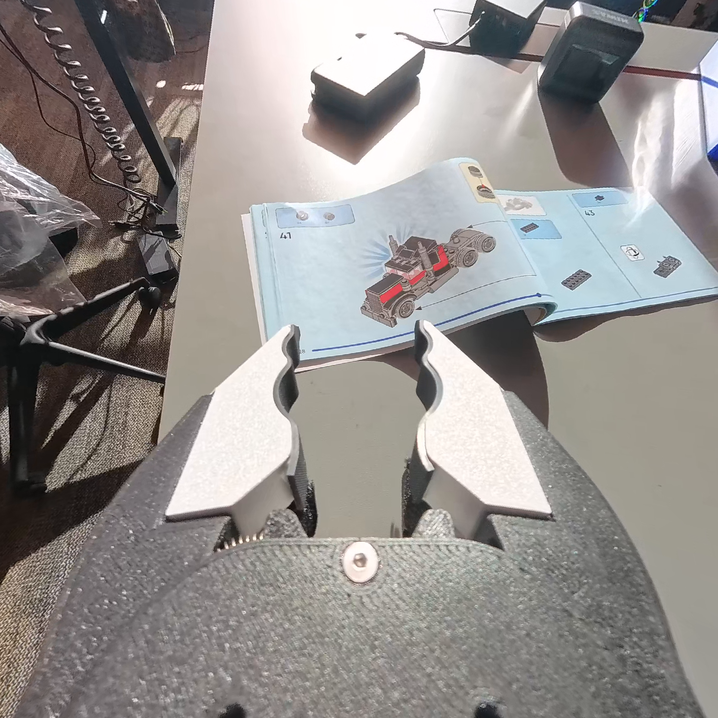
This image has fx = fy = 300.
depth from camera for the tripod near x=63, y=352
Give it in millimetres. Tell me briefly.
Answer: Around 770 mm.
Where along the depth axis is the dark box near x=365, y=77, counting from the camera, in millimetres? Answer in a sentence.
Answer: The depth is 266 mm.
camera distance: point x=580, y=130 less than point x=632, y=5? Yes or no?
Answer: yes
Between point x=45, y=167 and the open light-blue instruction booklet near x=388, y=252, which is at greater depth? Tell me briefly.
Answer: Probably point x=45, y=167.
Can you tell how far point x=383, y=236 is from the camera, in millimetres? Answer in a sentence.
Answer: It's about 211 mm away.
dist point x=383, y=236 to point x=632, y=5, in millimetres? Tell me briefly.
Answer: Around 3741 mm.
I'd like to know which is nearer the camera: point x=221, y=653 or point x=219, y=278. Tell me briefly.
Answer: Going with point x=221, y=653.
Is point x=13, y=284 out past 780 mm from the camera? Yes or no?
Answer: no
